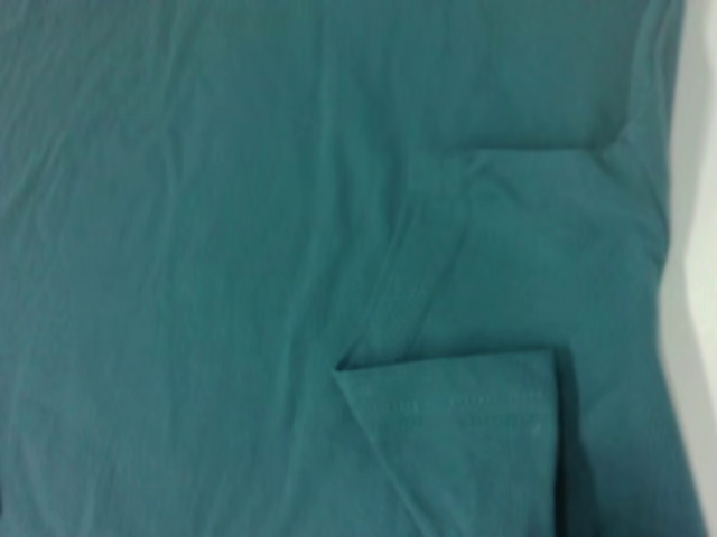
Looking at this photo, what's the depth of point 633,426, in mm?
211
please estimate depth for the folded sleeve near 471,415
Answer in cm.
23
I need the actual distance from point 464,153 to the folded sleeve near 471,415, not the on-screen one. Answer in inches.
4
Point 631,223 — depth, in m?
0.22
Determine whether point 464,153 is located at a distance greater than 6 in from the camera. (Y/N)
Y
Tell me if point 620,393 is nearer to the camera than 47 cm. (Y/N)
Y
